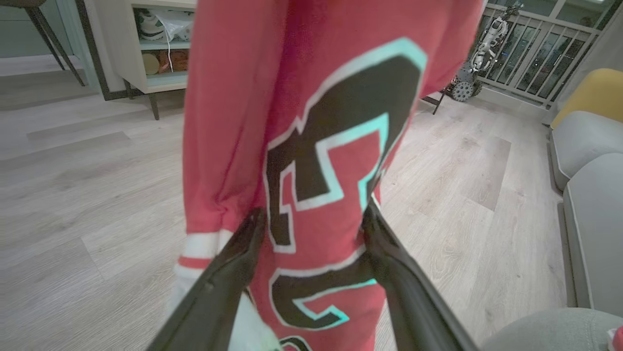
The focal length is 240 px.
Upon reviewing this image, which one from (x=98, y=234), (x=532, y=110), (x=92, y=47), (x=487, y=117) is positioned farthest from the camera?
(x=532, y=110)

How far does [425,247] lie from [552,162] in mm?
1649

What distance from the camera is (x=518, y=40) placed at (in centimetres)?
286.4

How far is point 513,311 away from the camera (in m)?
0.702

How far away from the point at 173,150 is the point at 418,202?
43.14 inches

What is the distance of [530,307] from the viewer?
719 millimetres

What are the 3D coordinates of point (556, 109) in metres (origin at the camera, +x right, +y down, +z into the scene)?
(2.808, -0.754, 2.694)

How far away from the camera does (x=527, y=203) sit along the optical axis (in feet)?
3.973

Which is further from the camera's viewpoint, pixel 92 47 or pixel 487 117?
pixel 487 117

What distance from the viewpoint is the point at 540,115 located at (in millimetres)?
2739

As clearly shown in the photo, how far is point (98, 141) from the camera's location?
3.416 feet

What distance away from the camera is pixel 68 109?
1219mm

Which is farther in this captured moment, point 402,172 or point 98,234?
point 402,172

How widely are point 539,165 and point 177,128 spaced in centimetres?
229.8

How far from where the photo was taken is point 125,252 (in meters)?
0.650

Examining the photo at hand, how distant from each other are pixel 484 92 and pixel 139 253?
3855 millimetres

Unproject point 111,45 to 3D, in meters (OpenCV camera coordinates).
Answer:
(-0.975, -0.637, 1.153)

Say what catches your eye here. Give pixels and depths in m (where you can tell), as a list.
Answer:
- cabinet [146, 44]: 1.057 m
- numbered jersey panel [305, 156]
